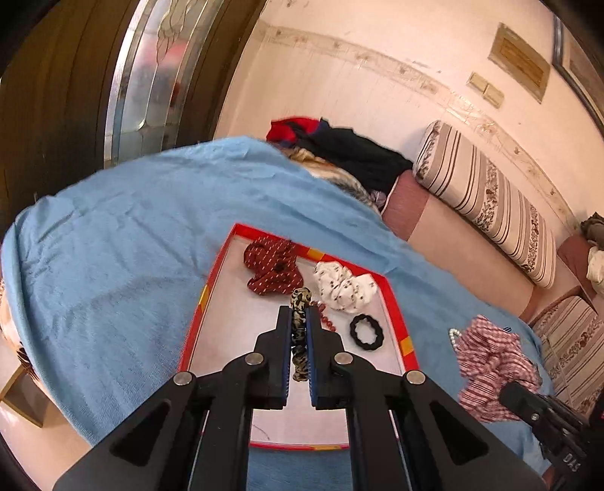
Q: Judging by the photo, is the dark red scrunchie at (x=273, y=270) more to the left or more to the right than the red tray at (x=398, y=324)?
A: left
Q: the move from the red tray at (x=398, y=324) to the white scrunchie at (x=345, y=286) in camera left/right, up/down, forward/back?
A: left: 8.8 centimetres, up: 6.4 centimetres, back: 2.5 centimetres
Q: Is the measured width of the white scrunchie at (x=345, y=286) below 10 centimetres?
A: yes
